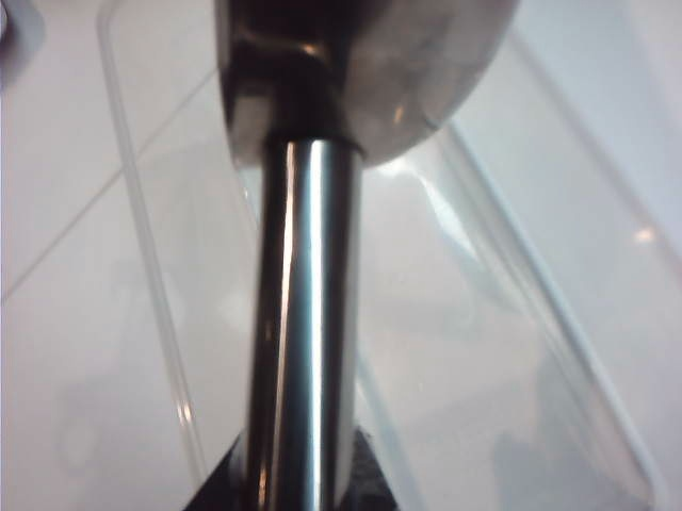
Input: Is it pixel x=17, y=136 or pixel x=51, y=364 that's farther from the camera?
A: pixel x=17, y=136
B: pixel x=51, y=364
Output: A
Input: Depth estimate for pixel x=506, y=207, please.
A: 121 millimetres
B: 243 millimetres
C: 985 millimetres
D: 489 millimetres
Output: B
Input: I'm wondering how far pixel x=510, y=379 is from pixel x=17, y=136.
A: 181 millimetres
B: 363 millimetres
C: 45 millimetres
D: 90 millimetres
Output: B
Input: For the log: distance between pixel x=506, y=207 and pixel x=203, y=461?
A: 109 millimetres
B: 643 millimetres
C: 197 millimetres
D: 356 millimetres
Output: C
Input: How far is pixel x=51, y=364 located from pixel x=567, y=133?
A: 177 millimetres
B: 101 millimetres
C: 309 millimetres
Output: C
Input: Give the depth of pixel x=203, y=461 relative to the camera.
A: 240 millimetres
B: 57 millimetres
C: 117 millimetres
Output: A
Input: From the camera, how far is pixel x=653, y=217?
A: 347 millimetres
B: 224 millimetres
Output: B
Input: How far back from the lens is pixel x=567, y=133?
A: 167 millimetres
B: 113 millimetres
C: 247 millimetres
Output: C
